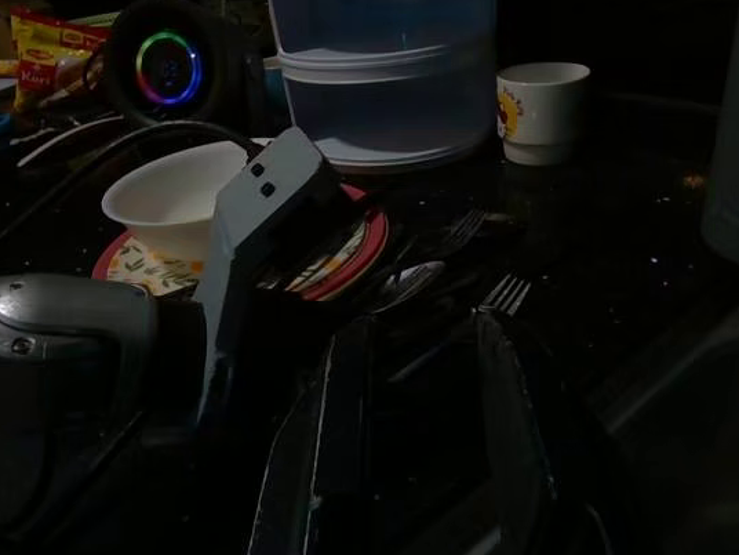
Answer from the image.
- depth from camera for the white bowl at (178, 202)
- about 44.8 centimeters
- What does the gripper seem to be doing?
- Reaching for the cutlery
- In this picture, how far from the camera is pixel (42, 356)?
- about 19.9 centimeters
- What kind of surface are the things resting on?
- They are on a dark, shiny countertop in a dimly lit space.
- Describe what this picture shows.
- A gripper reaches over a dark counter holding a white bowl on a patterned plate, some forks and a spoon, a white cup, a clear stacked container and a round device with a glowing coloured ring.
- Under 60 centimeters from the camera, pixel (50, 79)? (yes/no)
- no
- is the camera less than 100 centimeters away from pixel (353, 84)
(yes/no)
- yes
